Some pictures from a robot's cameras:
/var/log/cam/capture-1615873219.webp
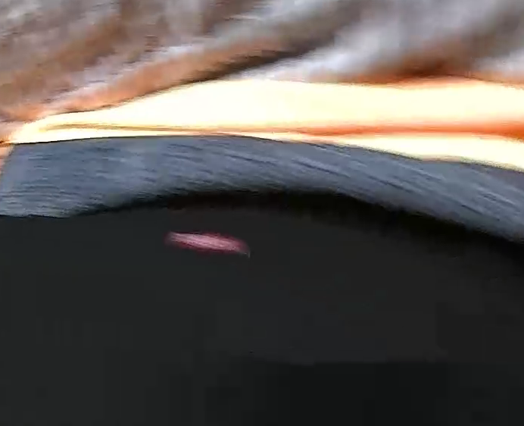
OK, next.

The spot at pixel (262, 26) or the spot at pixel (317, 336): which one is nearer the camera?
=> The spot at pixel (317, 336)
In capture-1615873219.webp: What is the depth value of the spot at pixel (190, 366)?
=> 157 mm
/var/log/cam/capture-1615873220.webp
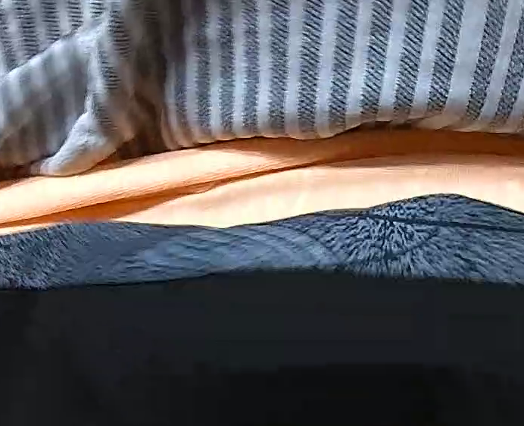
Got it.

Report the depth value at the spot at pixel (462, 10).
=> 168 mm
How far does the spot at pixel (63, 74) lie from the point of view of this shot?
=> 224 mm
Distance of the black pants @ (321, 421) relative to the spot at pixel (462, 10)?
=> 172 mm
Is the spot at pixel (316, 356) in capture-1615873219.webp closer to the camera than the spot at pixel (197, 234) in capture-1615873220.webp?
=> Yep
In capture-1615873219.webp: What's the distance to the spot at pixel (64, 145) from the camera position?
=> 231 mm
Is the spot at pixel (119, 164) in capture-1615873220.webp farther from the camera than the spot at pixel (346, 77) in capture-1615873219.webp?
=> Yep
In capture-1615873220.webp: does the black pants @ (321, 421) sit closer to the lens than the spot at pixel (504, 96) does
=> Yep
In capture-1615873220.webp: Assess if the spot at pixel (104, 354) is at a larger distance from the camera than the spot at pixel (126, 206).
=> Nope
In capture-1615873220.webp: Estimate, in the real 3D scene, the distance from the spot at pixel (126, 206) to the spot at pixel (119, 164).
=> 25 mm
